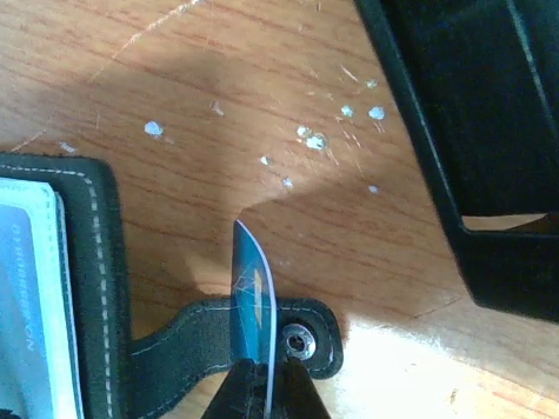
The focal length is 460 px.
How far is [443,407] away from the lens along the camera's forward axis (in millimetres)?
115

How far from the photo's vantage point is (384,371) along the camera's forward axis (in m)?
0.116

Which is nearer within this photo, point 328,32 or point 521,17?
point 521,17

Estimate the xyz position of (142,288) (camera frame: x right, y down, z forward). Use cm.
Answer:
(-3.9, 2.3, 12.9)

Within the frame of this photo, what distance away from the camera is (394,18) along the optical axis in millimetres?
67

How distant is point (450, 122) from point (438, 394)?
0.249 ft

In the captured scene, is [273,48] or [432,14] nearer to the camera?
[432,14]

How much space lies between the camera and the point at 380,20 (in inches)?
2.65

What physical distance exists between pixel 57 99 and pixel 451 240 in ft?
0.345

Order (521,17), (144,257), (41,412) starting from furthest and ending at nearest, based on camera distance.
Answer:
(144,257)
(41,412)
(521,17)

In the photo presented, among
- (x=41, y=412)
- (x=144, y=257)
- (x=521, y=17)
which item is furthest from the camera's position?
(x=144, y=257)

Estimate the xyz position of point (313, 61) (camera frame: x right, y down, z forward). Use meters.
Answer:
(0.008, -0.033, 0.104)

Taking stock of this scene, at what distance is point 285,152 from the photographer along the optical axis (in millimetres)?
110

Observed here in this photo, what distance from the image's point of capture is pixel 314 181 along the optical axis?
11.0 cm

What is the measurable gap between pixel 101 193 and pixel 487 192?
0.079m

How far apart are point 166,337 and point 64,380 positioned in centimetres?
3.1

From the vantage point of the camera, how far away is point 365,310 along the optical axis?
11.4cm

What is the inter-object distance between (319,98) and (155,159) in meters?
0.045

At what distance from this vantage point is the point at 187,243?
0.401 feet

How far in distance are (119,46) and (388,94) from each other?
2.63 inches

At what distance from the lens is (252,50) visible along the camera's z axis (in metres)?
0.106

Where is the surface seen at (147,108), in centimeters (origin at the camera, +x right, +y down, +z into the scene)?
(-3.3, -2.5, 11.6)

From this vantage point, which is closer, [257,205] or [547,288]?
[547,288]
